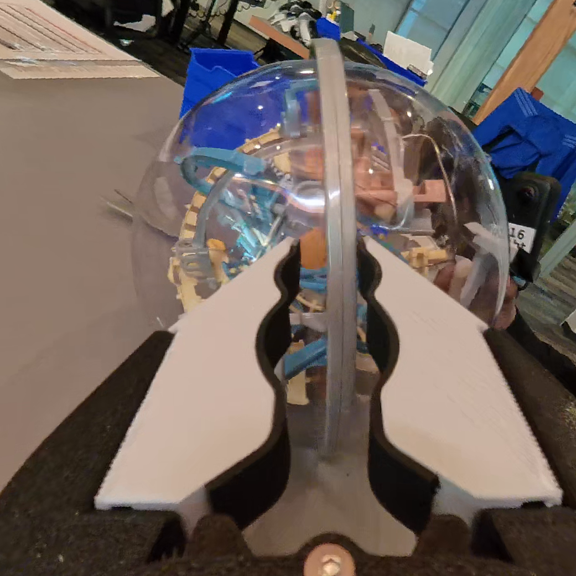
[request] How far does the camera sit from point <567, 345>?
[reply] Close to 278 cm.
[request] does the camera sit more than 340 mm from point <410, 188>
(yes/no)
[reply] no
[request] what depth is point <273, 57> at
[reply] Roughly 186 cm.
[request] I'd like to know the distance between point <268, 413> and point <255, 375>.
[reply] I get 1 cm.
